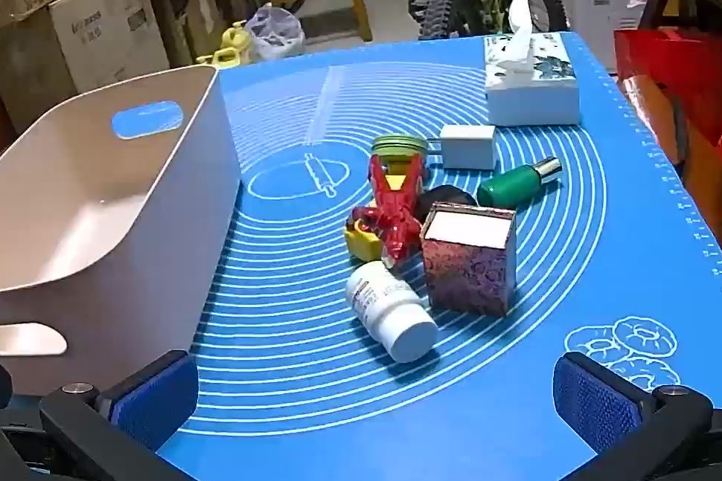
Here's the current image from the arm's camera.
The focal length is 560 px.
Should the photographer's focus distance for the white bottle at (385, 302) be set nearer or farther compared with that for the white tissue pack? Nearer.
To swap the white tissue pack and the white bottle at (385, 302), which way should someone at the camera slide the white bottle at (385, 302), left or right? Right.
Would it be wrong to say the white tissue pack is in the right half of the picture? No.
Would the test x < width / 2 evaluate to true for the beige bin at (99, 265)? Yes.
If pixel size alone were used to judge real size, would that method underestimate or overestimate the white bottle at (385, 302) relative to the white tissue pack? Overestimate.
